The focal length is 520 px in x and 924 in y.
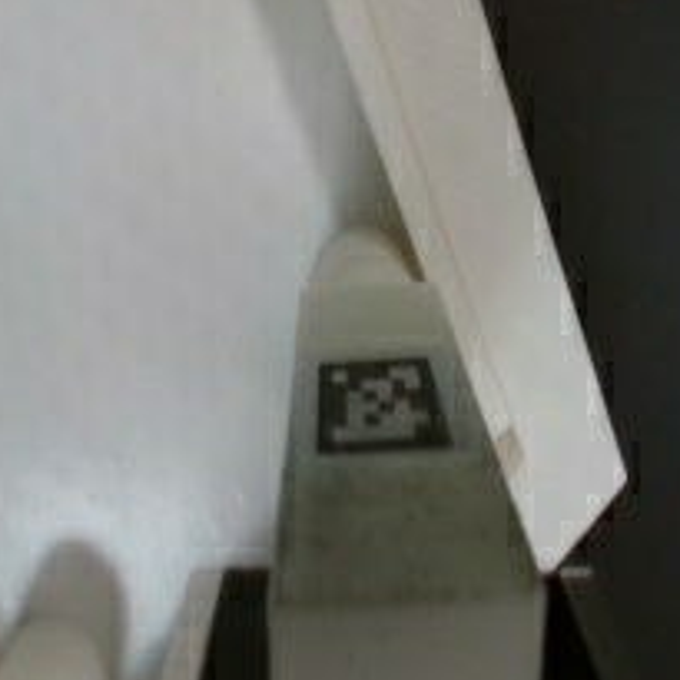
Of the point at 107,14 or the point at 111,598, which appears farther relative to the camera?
the point at 111,598

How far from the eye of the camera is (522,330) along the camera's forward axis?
0.406 ft

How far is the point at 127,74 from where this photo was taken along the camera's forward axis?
0.134 m

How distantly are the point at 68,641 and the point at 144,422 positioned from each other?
0.044 metres

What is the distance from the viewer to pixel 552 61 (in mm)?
140

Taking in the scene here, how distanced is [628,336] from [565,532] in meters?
0.045

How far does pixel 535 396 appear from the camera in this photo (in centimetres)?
12.7

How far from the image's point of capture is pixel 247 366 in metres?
0.149

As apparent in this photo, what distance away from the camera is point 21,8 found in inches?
5.14

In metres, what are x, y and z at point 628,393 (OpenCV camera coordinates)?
(0.087, 0.009, 0.157)

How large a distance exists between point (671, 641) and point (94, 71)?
0.661 feet

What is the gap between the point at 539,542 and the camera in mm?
133

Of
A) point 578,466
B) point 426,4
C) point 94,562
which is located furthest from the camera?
point 94,562

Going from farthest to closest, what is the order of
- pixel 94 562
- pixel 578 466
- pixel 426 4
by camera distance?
pixel 94 562 > pixel 578 466 > pixel 426 4

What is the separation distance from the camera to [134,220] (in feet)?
0.462

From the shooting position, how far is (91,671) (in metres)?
0.157

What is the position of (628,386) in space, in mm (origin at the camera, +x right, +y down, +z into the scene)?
(87, 8, 157)

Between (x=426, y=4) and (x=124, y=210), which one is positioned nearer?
(x=426, y=4)

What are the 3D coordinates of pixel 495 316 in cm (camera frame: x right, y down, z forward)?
(3.7, -0.3, 12.3)

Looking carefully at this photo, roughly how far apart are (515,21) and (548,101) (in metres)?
0.016

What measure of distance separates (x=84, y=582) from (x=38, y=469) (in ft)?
0.075

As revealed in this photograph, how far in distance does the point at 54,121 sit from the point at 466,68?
0.102 metres
